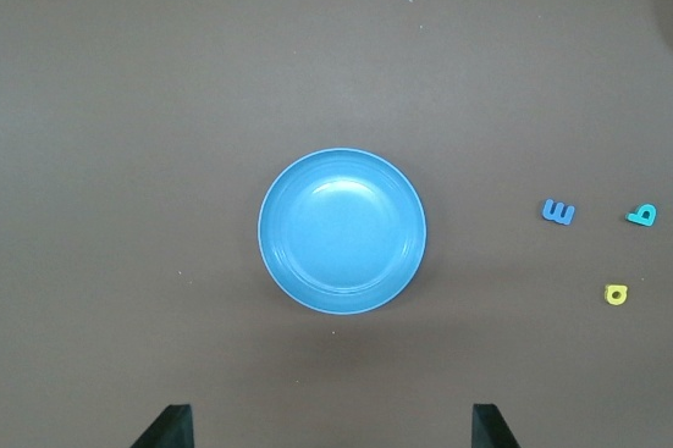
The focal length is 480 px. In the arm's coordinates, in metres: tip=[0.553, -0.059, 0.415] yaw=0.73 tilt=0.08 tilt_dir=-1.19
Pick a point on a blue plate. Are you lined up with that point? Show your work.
Blue plate: pixel (342, 232)
Where the gripper would land: (364, 232)
Error right in the image ≈ -0.028 m
Error up in the image ≈ 0.001 m
Image right, in the arm's axes = (cos(yaw), sin(yaw)) = (cos(0.73), sin(0.73)) = (0.745, 0.667)
Image up, in the arm's axes = (-sin(yaw), cos(yaw)) = (-0.667, 0.745)
Move = error right * image right + error up * image up = -0.028 * (0.745, 0.667) + 0.001 * (-0.667, 0.745) = (-0.022, -0.018) m
New position = tip + move = (0.553, -0.059) + (-0.022, -0.018) = (0.531, -0.077) m
Distance to move = sqrt((-0.022)^2 + (-0.018)^2) = 0.028 m
Lined up (within 0.02 m)? 0.028 >= 0.02, so no
